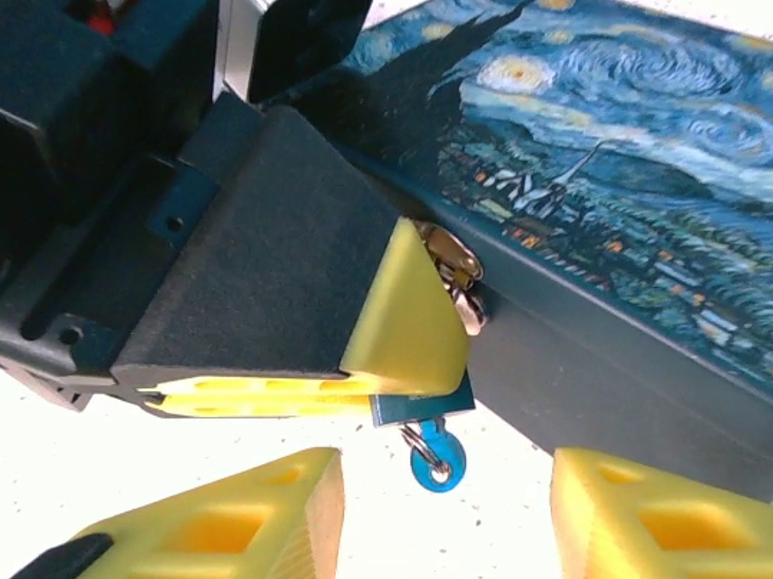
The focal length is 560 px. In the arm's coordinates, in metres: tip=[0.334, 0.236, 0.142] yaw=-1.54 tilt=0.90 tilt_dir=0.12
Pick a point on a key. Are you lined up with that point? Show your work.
Key: at (436, 459)
Where the gripper would land if lowered straight down: (488, 505)
Error right in the image ≈ -0.007 m
Error up in the image ≈ 0.007 m
Image right, in the arm's axes = (cos(yaw), sin(yaw)) = (cos(-1.54), sin(-1.54)) = (0.031, -1.000)
Image up, in the arm's axes = (-sin(yaw), cos(yaw)) = (1.000, 0.031)
Move = error right × image right + error up × image up = -0.007 × (0.031, -1.000) + 0.007 × (1.000, 0.031) = (0.007, 0.007) m
New position = tip + move = (0.334, 0.236) + (0.007, 0.007) = (0.341, 0.243) m
Length of the move = √(0.007² + 0.007²) = 0.010 m
Lined up (within 0.02 m)? 0.010 < 0.02, so yes
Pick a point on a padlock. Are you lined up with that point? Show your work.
Padlock: at (419, 409)
Where the gripper would land if lowered straight down: (488, 505)
Error right in the image ≈ -0.009 m
Error up in the image ≈ 0.017 m
Image right, in the arm's axes = (cos(yaw), sin(yaw)) = (cos(-1.54), sin(-1.54)) = (0.031, -1.000)
Image up, in the arm's axes = (-sin(yaw), cos(yaw)) = (1.000, 0.031)
Move = error right × image right + error up × image up = -0.009 × (0.031, -1.000) + 0.017 × (1.000, 0.031) = (0.017, 0.010) m
New position = tip + move = (0.334, 0.236) + (0.017, 0.010) = (0.351, 0.246) m
Length of the move = √(0.017² + 0.010²) = 0.01972 m
Lined up (within 0.02 m)? 0.01972 < 0.02, so yes
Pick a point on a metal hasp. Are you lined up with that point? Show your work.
Metal hasp: at (453, 268)
Where the gripper would land if lowered straight down: (488, 505)
Error right in the image ≈ 0.000 m
Error up in the image ≈ 0.052 m
Image right, in the arm's axes = (cos(yaw), sin(yaw)) = (cos(-1.54), sin(-1.54)) = (0.031, -1.000)
Image up, in the arm's axes = (-sin(yaw), cos(yaw)) = (1.000, 0.031)
Move = error right × image right + error up × image up = 0.000 × (0.031, -1.000) + 0.052 × (1.000, 0.031) = (0.052, 0.002) m
New position = tip + move = (0.334, 0.236) + (0.052, 0.002) = (0.386, 0.238) m
Length of the move = √(0.052² + 0.002²) = 0.052 m
Lined up (within 0.02 m)? 0.052 ≥ 0.02, so no
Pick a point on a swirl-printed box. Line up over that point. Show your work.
Swirl-printed box: at (666, 204)
Where the gripper would land if lowered straight down: (488, 505)
Error right in the image ≈ 0.051 m
Error up in the image ≈ 0.060 m
Image right, in the arm's axes = (cos(yaw), sin(yaw)) = (cos(-1.54), sin(-1.54)) = (0.031, -1.000)
Image up, in the arm's axes = (-sin(yaw), cos(yaw)) = (1.000, 0.031)
Move = error right × image right + error up × image up = 0.051 × (0.031, -1.000) + 0.060 × (1.000, 0.031) = (0.062, -0.049) m
New position = tip + move = (0.334, 0.236) + (0.062, -0.049) = (0.396, 0.187) m
Length of the move = √(0.062² + (-0.049)²) = 0.079 m
Already lined up (within 0.02 m)? 0.079 ≥ 0.02, so no
